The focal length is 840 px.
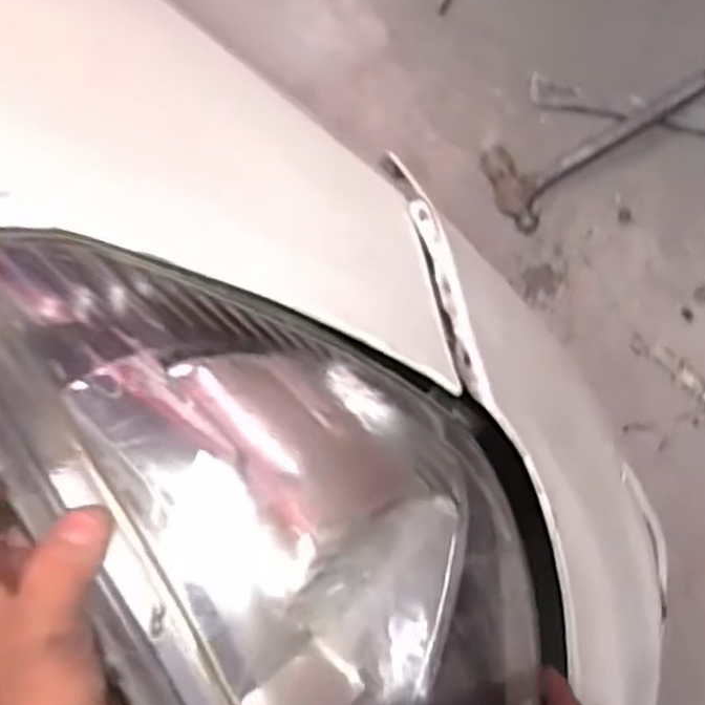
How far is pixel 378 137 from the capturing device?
1304mm

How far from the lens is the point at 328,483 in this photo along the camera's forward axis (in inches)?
17.52

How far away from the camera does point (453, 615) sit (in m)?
0.532

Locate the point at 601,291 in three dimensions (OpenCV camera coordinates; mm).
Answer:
(349, -85, 1127)

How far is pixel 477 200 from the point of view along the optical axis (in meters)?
1.223

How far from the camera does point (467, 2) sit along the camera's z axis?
4.093 ft

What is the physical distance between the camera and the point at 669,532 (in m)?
1.042

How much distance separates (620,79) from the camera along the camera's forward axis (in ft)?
3.700

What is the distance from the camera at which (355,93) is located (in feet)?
4.352

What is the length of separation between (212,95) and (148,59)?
0.157 ft

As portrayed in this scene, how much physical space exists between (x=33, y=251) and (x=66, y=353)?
0.046 m

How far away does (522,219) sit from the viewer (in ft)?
3.697

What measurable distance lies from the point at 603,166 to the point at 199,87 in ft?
2.357

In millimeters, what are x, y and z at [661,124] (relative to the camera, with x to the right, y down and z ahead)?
(423, -309, 1103)

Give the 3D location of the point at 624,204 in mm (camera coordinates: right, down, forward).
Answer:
(379, -204, 1121)

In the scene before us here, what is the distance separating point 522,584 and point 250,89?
373mm

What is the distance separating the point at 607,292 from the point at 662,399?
0.560ft
